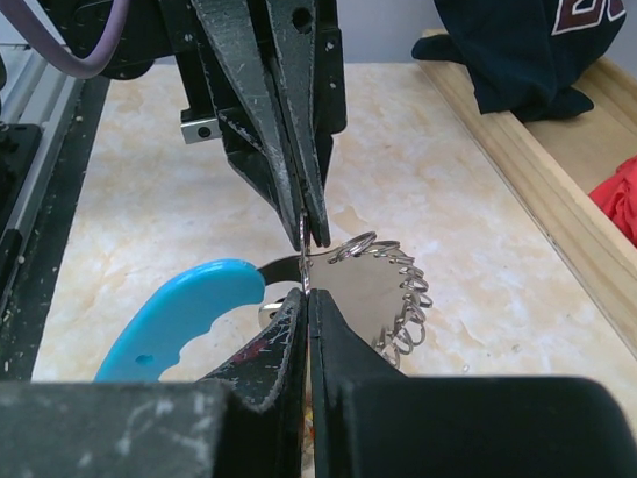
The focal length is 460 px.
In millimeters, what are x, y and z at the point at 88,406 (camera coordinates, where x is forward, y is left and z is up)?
(33, 17, -12)

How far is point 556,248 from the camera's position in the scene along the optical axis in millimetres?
417

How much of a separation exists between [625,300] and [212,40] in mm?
351

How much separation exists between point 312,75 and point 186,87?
0.07 m

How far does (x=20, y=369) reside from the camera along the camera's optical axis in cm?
31.4

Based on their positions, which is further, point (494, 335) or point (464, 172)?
point (464, 172)

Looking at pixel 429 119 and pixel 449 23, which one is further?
pixel 429 119

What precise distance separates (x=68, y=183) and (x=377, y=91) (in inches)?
15.30

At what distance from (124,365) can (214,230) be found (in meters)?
0.23

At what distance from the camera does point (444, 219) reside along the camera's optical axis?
0.44 metres

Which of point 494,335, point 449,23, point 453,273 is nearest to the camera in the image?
point 494,335

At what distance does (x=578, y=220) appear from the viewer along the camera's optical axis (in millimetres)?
387

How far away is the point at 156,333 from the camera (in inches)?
6.58

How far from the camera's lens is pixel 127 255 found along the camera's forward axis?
0.37 metres

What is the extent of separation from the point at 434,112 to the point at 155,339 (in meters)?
0.50

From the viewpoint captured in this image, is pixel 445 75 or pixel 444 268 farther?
pixel 445 75

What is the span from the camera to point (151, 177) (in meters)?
0.45

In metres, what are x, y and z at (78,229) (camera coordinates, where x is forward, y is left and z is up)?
(0.390, 0.206, 0.008)

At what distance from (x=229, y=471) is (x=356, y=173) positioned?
1.490ft

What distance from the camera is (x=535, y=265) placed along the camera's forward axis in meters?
0.40

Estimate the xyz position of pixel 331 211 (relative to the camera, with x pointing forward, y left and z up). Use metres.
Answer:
(0.432, -0.013, 0.026)

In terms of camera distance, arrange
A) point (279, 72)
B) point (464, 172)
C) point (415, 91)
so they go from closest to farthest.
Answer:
point (279, 72) < point (464, 172) < point (415, 91)

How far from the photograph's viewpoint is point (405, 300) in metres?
0.20
